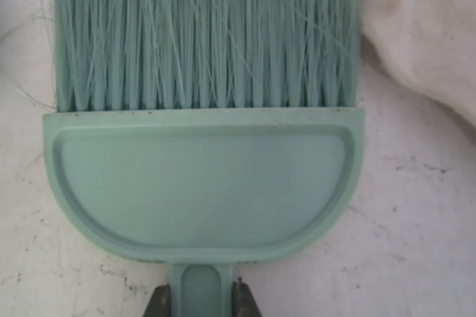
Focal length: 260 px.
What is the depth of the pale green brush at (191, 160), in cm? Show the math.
True size ≈ 12.0 cm
Edges: (45, 160), (361, 161)
Apparent size = sqrt((361 - 45)^2 + (161 - 160)^2) = 316 px
Distance = focal length * true size / apparent size = 260 * 12.0 / 316 = 9.9 cm
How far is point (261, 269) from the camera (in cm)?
9.9
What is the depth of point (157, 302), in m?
0.082
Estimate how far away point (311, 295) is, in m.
0.097
